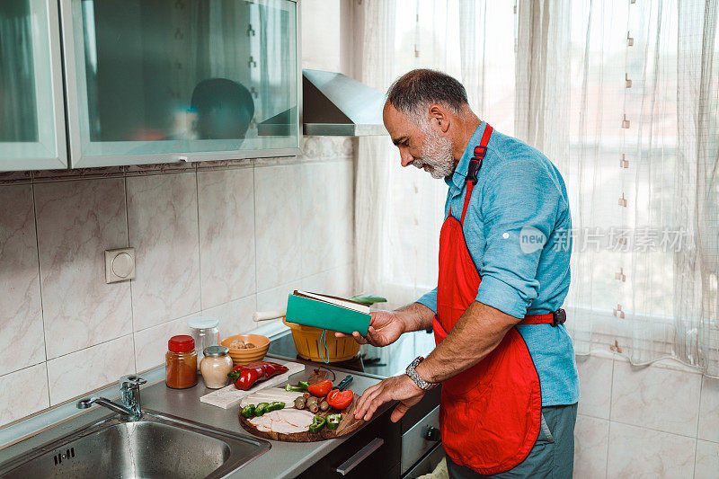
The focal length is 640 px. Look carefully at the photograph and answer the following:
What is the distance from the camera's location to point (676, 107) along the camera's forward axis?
2.13m

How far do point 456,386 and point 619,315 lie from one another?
1.00 m

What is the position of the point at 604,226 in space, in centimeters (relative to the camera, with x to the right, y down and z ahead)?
(88, -4, 229)

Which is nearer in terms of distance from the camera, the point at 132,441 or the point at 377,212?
the point at 132,441

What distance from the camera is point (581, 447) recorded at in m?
2.53

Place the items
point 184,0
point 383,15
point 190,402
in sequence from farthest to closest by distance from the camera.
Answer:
point 383,15, point 190,402, point 184,0

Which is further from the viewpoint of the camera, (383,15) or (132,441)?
(383,15)

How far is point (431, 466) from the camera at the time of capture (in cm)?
205

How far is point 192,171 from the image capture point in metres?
1.97

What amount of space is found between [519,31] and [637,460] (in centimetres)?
167

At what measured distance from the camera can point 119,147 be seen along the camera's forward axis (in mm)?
1295

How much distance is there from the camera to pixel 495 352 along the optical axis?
153 centimetres

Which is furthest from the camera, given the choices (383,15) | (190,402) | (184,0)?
(383,15)

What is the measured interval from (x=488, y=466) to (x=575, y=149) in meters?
1.24

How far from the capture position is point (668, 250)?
7.23 feet

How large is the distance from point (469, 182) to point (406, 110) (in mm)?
228

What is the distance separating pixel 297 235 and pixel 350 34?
887 millimetres

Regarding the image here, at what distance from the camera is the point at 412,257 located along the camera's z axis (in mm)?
2680

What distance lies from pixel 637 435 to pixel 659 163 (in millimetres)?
1028

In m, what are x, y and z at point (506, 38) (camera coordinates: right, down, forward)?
(0.55, -0.75, 2.39)

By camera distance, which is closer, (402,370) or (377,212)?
(402,370)

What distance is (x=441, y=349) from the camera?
1444 millimetres

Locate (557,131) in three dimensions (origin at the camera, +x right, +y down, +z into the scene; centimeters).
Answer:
(71, -39, 230)
